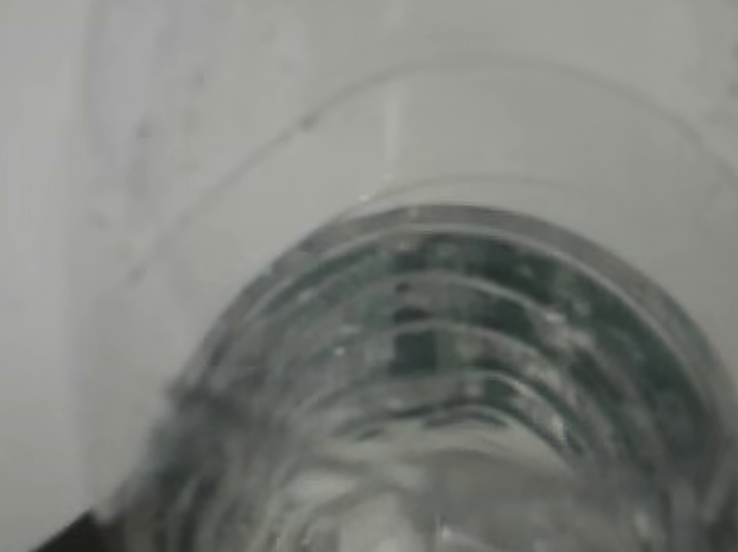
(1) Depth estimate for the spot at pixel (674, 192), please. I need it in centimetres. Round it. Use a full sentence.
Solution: The distance between the lens and the spot at pixel (674, 192) is 24cm.
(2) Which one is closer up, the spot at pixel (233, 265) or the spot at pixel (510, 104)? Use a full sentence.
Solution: Between the spot at pixel (233, 265) and the spot at pixel (510, 104), the one more in the foreground is the spot at pixel (233, 265).
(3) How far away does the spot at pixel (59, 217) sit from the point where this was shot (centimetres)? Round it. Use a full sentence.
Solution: The spot at pixel (59, 217) has a depth from the camera of 25cm.
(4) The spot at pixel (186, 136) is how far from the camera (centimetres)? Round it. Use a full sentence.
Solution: The estimated depth of the spot at pixel (186, 136) from the camera is 27cm.
